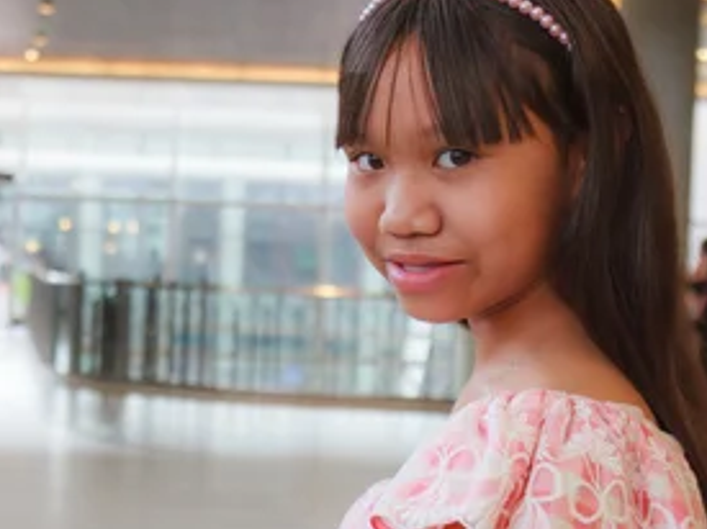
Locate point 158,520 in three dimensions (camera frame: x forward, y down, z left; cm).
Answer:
(984, 127, 97)

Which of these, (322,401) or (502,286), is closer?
(502,286)

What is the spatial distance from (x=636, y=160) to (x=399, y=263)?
6.7 inches

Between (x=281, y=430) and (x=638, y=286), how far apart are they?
14303mm

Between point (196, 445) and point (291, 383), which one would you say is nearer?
point (196, 445)

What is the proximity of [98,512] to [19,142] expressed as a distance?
72.4ft

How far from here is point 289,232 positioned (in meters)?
31.9

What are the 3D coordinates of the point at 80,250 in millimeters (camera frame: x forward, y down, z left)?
(31850, -231, 4386)

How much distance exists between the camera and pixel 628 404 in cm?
131

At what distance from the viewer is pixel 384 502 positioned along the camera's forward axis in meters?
1.24

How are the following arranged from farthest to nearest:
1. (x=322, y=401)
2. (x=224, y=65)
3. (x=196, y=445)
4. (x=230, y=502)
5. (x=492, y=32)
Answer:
(x=224, y=65) → (x=322, y=401) → (x=196, y=445) → (x=230, y=502) → (x=492, y=32)

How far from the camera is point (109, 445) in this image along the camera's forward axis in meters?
13.5

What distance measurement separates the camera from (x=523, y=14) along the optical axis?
51.0 inches

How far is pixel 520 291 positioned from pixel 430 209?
9cm

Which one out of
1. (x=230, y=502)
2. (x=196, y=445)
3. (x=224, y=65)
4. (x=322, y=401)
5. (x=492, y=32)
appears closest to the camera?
(x=492, y=32)

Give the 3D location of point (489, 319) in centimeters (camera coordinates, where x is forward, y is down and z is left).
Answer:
(135, 4, -9)

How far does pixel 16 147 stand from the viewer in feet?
103

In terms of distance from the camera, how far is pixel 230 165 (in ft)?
104

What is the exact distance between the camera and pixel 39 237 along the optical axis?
31.9 meters

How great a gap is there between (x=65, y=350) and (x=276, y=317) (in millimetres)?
2289

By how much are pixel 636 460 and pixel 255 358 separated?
18.9 meters

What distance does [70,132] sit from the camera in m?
31.5

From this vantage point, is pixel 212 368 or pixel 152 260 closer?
pixel 212 368
